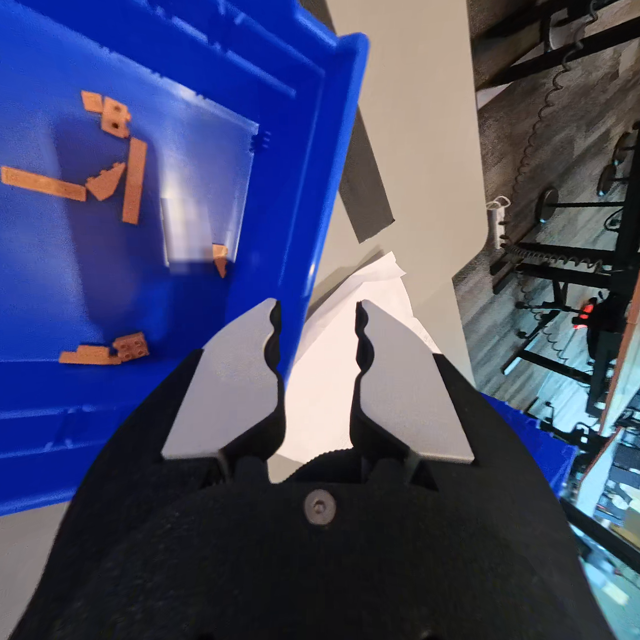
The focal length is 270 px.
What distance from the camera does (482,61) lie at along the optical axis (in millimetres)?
1215

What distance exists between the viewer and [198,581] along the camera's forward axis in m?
0.041

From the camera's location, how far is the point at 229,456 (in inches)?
2.49

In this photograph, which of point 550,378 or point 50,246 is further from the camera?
point 550,378

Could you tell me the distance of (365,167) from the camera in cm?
24.2

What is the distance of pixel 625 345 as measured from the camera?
4.656 ft

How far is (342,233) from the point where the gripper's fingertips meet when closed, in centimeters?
13.3

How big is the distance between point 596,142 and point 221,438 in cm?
311.6

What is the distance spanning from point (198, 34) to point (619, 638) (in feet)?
19.637

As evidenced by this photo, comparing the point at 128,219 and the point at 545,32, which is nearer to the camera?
the point at 128,219

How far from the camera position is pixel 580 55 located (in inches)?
44.28

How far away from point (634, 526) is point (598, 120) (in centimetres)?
485.4

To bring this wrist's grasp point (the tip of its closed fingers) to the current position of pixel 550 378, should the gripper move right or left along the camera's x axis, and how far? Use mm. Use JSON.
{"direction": "right", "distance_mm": 2661}

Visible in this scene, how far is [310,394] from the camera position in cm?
25.8

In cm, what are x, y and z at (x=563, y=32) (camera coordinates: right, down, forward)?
(124.4, -146.7, 137.1)

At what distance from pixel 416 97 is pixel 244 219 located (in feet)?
0.645

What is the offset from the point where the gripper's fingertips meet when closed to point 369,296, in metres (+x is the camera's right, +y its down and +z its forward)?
(0.050, -0.015, 0.121)

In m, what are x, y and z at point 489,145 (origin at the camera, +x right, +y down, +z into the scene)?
(0.899, -0.922, 1.422)

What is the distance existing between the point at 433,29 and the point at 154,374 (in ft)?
1.184

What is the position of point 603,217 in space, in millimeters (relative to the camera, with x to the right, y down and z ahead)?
(2673, -969, 2529)

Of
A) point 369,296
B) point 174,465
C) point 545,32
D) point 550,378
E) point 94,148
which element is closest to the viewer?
point 174,465

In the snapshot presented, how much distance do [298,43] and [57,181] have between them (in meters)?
0.144

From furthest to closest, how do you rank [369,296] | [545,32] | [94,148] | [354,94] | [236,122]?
[545,32] > [369,296] > [236,122] > [94,148] > [354,94]

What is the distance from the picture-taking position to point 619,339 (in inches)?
58.79

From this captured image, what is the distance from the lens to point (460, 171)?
0.300m

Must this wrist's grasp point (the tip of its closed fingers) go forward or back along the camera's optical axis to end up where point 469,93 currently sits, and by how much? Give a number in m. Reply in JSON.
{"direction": "forward", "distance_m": 0.126}

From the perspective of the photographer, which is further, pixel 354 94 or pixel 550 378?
pixel 550 378
